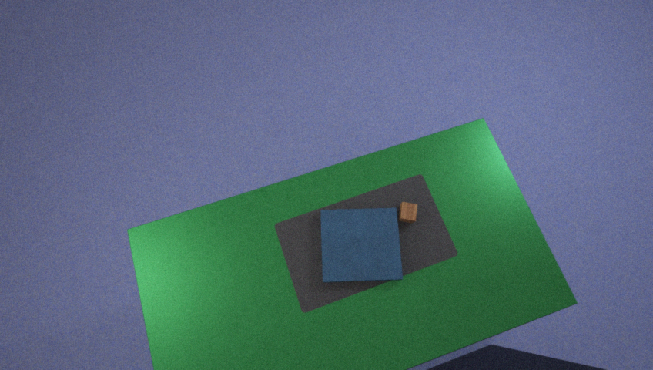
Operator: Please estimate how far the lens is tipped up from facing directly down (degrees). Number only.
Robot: 18
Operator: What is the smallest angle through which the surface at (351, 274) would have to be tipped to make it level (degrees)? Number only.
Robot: 0
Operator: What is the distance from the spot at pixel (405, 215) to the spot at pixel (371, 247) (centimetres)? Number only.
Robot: 13.0
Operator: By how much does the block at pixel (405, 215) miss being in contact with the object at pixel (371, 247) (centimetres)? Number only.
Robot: 0.7
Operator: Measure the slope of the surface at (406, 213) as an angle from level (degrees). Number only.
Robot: 0
